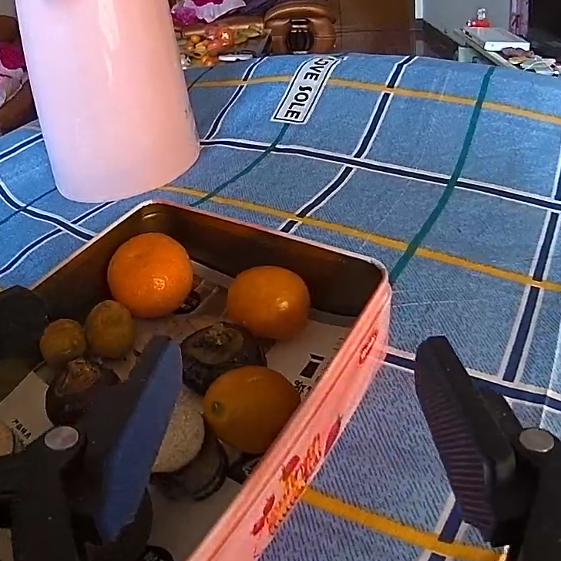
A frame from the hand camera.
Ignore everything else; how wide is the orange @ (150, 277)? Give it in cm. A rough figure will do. 4 cm
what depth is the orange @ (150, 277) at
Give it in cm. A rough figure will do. 23 cm
